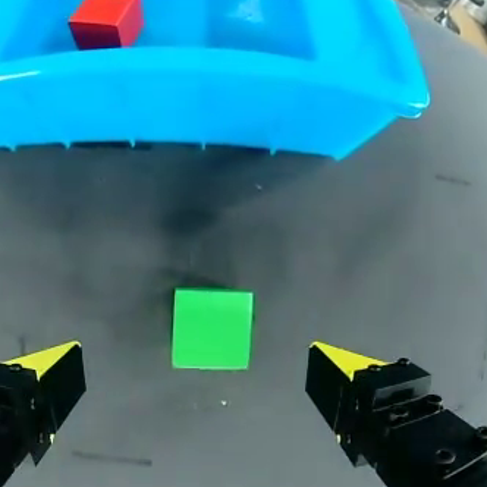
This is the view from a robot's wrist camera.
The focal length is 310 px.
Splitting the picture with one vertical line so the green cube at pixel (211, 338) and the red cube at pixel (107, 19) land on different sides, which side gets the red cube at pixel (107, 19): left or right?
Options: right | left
left

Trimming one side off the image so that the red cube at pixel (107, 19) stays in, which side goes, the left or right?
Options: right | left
right

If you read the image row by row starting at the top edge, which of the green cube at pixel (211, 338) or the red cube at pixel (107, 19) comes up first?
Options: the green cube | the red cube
the red cube

